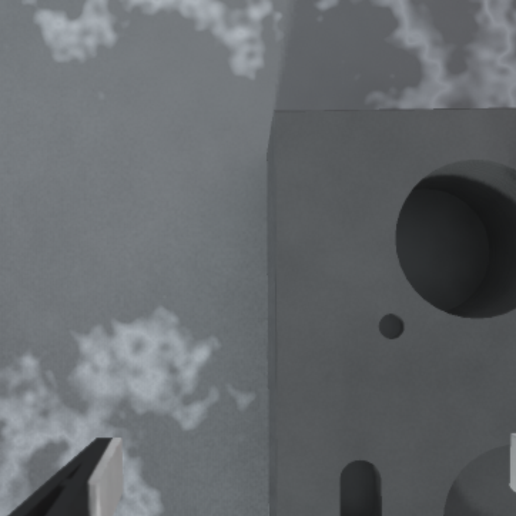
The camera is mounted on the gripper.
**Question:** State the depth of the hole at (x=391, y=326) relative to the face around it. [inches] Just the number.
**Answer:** 0.2

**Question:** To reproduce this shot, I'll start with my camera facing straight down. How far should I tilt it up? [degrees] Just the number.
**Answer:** 4

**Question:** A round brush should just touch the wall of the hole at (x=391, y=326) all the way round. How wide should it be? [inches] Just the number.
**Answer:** 0.3

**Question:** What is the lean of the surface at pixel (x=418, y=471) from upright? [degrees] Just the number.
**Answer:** 90

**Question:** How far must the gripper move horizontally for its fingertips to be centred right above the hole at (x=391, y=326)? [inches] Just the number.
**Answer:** 1.6

